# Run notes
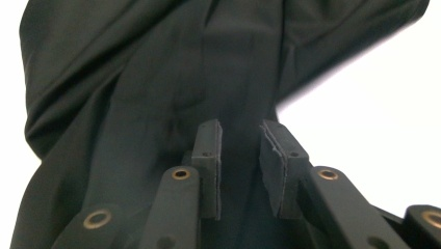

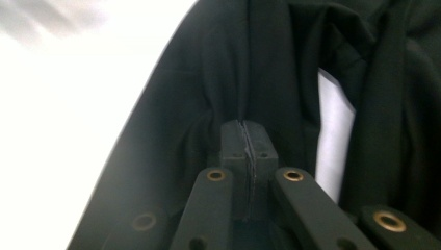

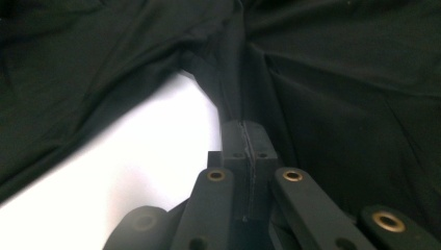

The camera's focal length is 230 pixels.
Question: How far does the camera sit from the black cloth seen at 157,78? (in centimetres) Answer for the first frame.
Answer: 13.3

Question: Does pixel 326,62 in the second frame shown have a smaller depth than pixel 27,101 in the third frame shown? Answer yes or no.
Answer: Yes

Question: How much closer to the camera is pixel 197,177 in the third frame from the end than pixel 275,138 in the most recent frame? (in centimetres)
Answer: 6.2

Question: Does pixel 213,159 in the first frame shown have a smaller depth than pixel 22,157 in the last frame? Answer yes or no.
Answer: Yes

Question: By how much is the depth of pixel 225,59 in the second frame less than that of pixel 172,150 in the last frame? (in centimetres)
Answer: 2.5

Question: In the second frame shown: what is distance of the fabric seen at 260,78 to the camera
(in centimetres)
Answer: 11.6

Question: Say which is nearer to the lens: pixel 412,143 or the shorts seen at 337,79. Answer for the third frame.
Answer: pixel 412,143

